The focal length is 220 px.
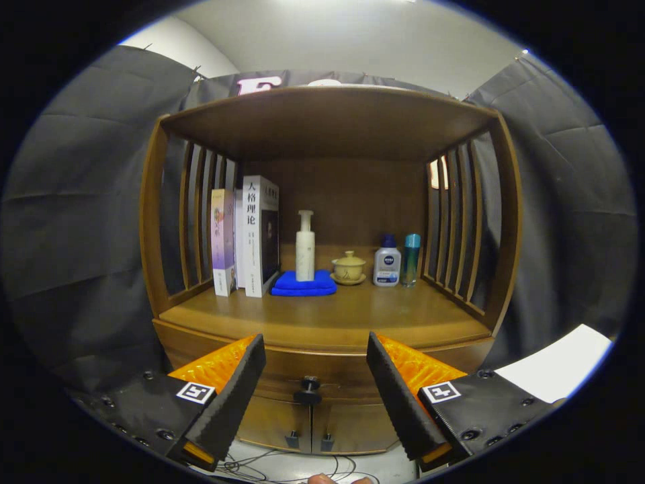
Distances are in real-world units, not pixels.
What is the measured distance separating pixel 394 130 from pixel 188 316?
1.666ft

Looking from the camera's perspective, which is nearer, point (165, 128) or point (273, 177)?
point (165, 128)

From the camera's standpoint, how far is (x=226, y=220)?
1.265 feet

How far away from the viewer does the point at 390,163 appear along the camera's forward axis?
549 millimetres

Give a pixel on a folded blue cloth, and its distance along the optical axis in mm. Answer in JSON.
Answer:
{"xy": [304, 284], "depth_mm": 428}

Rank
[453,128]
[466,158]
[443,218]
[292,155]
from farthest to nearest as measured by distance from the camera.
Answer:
[292,155] > [443,218] > [466,158] > [453,128]

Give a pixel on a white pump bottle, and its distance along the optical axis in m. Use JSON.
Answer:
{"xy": [304, 246], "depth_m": 0.478}

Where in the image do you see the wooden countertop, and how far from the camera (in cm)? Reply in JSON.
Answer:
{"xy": [328, 316], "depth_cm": 33.2}

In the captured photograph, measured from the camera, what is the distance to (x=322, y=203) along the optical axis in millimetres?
571

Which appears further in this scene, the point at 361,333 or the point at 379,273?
the point at 379,273

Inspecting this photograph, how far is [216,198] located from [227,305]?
8.86 inches

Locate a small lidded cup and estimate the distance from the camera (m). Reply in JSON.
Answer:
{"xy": [349, 267], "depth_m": 0.481}

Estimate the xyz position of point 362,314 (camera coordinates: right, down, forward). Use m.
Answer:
(0.066, 0.138, 0.342)

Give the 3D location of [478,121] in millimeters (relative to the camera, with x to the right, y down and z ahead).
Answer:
(247, -224, 229)

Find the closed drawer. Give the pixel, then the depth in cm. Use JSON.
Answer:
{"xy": [321, 373], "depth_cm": 23.8}

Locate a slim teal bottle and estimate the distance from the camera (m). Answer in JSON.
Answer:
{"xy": [411, 259], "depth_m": 0.481}

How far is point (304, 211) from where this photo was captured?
0.47 metres

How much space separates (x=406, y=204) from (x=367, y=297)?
12.11 inches

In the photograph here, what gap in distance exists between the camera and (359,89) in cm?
21.5

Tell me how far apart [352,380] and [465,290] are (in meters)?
0.26

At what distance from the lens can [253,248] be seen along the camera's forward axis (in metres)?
0.39

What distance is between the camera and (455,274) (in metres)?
0.38

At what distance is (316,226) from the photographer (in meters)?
0.58
